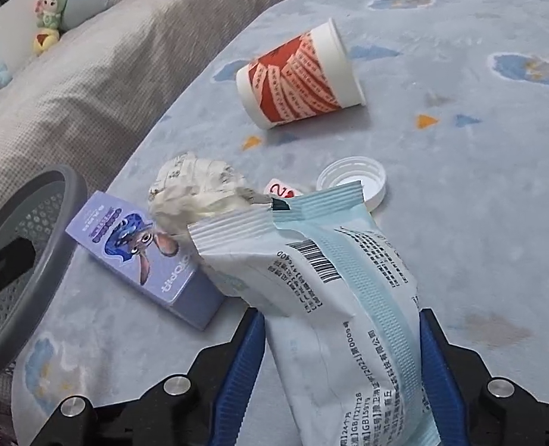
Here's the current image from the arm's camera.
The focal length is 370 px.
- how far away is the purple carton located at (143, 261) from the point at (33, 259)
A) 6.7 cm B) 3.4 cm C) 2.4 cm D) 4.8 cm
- A)
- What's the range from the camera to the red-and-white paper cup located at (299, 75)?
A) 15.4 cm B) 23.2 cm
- B)
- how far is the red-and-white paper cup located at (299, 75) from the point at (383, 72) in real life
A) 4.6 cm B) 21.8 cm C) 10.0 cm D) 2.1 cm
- C)
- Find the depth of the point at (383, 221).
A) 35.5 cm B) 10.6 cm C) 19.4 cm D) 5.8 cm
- C)
